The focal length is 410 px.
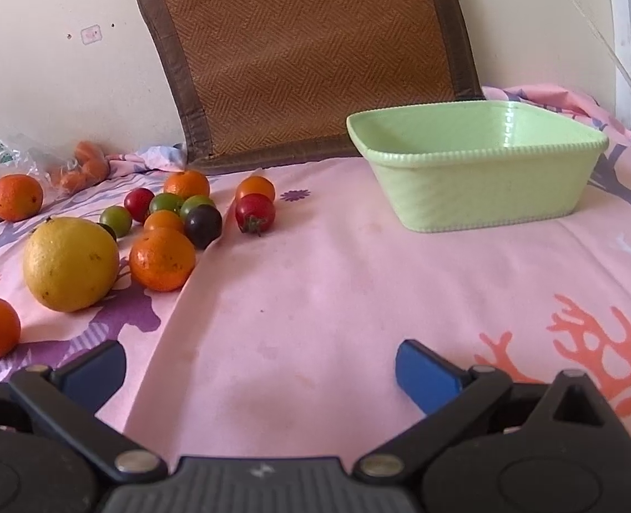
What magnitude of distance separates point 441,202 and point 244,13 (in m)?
0.379

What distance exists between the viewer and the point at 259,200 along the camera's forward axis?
0.287m

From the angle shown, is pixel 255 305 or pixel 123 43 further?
pixel 123 43

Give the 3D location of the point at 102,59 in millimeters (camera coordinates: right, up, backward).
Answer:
(-298, 286, -491)

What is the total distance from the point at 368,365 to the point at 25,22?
26.73 inches

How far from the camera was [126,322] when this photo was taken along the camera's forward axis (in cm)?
21.3

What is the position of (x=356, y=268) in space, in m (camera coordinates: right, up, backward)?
(0.023, -0.007, -0.233)

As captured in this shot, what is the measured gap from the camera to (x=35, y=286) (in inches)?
8.21

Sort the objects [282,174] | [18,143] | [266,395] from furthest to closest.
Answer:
[18,143] > [282,174] > [266,395]

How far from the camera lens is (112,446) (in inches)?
2.27

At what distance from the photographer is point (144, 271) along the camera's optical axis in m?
0.224

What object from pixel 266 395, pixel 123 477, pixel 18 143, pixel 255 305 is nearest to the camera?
pixel 123 477

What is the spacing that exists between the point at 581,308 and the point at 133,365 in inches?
8.65

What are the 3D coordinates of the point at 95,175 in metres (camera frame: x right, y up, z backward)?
(-0.314, 0.117, -0.528)

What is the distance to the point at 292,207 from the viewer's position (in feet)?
1.055

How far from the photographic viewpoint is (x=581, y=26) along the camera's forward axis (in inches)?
16.92

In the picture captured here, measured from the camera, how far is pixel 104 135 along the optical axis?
1.804ft

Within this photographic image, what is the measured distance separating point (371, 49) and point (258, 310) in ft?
1.257

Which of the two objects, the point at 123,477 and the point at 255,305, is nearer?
the point at 123,477

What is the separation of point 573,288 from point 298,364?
0.144 m

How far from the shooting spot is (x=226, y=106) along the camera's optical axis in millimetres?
514

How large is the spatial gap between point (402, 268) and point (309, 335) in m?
0.068
